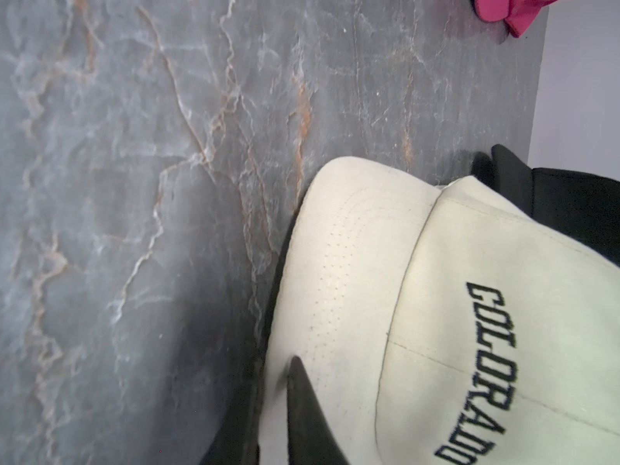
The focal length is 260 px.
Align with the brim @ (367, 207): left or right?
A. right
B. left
A

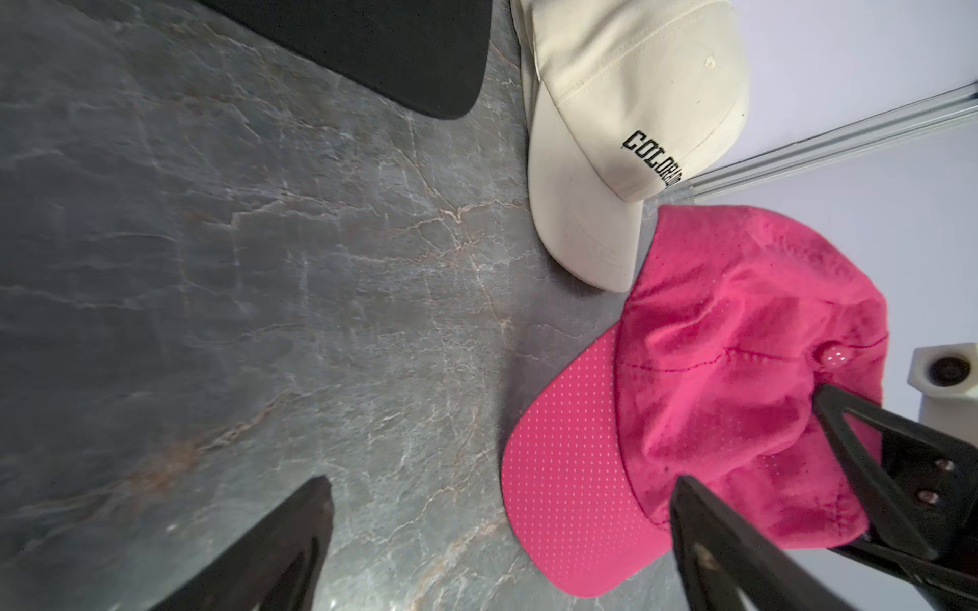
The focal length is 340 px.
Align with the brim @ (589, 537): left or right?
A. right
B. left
A

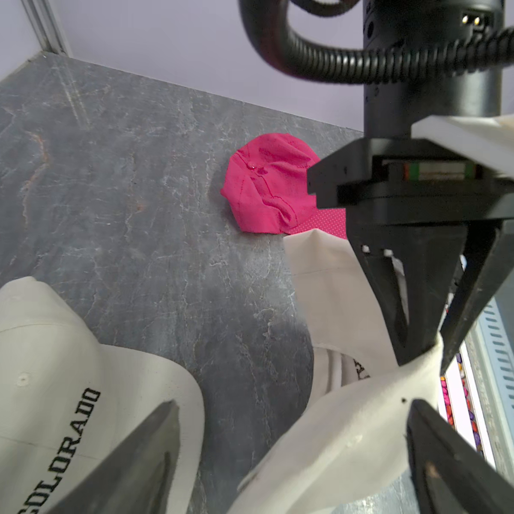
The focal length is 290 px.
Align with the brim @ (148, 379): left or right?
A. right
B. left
B

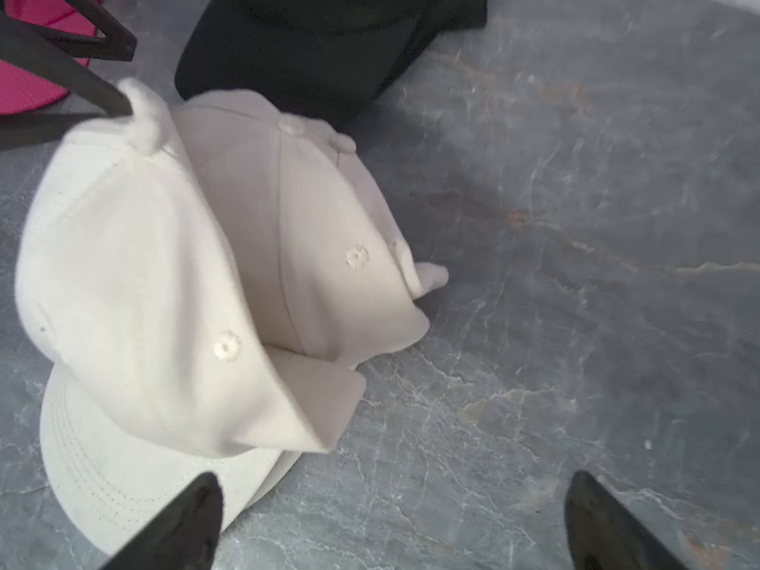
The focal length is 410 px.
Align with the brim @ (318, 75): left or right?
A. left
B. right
A

